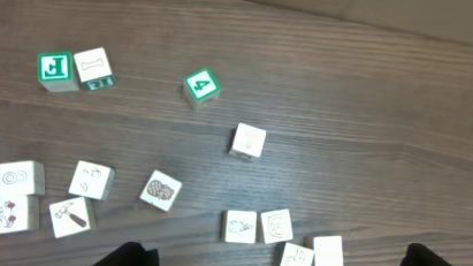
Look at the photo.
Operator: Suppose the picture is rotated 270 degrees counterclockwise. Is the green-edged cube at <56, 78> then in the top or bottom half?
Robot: Top.
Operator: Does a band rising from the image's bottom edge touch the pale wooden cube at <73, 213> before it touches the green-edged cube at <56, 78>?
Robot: Yes.
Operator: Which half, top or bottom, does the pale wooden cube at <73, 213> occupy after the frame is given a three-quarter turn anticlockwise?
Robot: Top.
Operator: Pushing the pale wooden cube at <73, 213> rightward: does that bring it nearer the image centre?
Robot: Yes.
